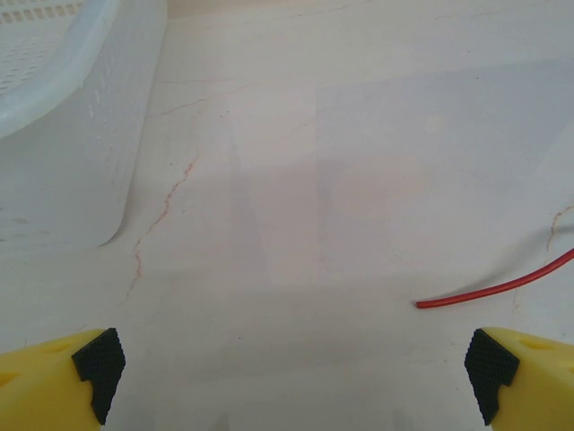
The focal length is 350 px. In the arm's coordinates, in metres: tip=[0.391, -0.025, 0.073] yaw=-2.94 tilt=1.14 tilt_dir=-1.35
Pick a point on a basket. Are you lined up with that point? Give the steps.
Basket: at (78, 62)
Going straight down, the gripper lands at: (302, 398)
Offset right in the picture ≈ -0.061 m
Offset up in the picture ≈ 0.071 m
Picture right, in the arm's axes = (cos(yaw), sin(yaw)) = (cos(-2.94), sin(-2.94)) = (-0.980, -0.200)
Picture up, in the arm's axes = (-sin(yaw), cos(yaw)) = (0.200, -0.980)
Move = offset right * picture right + offset up * picture up = -0.061 * (-0.980, -0.200) + 0.071 * (0.200, -0.980) = (0.074, -0.057) m
New position = tip + move = (0.391, -0.025) + (0.074, -0.057) = (0.465, -0.082) m
Distance to move = sqrt(0.074^2 + (-0.057)^2) = 0.093 m
Lined up (within 0.02 m)? 0.093 >= 0.02, so no
